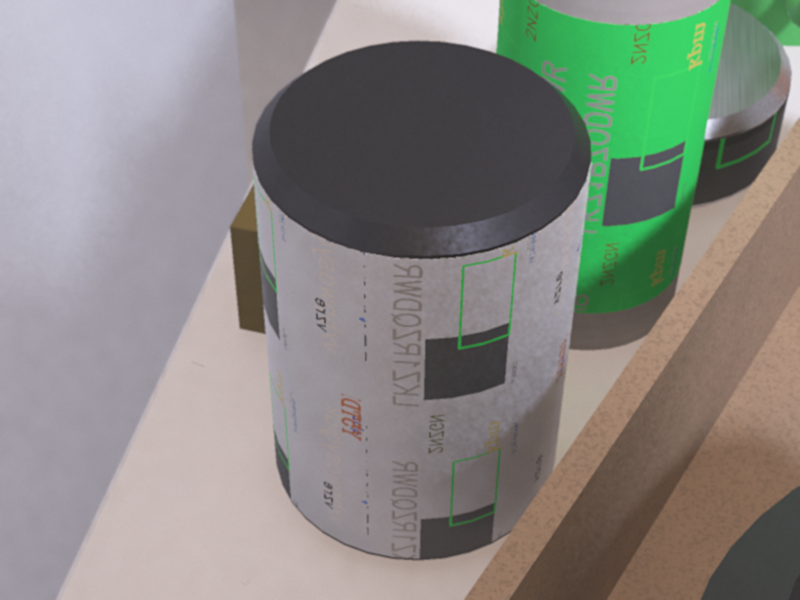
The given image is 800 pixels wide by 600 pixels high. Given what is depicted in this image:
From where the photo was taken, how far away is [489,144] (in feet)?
1.046

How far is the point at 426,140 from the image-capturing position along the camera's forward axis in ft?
1.049

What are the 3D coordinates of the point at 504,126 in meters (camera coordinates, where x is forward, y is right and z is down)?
(0.323, 0.023, -0.038)

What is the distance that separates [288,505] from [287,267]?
90mm

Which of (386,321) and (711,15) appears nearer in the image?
(386,321)

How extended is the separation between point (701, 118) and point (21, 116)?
48.6cm

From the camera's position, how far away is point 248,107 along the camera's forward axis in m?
1.575

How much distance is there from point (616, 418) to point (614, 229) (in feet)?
0.320

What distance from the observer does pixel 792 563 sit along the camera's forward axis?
278 mm

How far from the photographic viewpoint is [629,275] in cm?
41.0

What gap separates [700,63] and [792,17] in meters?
0.155

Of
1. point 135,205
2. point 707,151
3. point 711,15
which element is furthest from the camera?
point 135,205

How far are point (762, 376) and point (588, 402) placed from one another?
50mm

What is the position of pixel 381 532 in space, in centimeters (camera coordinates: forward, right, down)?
(36.4, -0.5, 5.7)

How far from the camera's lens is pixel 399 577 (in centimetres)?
37.1

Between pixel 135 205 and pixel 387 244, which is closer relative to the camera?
pixel 387 244

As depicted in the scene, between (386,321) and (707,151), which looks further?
(707,151)

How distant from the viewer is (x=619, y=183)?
385 millimetres

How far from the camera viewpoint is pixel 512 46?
375 millimetres

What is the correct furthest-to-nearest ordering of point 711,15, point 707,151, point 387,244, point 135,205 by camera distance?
1. point 135,205
2. point 707,151
3. point 711,15
4. point 387,244

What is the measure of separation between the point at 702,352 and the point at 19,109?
1.701 ft

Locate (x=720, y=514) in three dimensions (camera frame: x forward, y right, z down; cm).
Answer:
(38.2, 8.2, 5.5)

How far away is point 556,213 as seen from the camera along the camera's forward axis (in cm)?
30.8
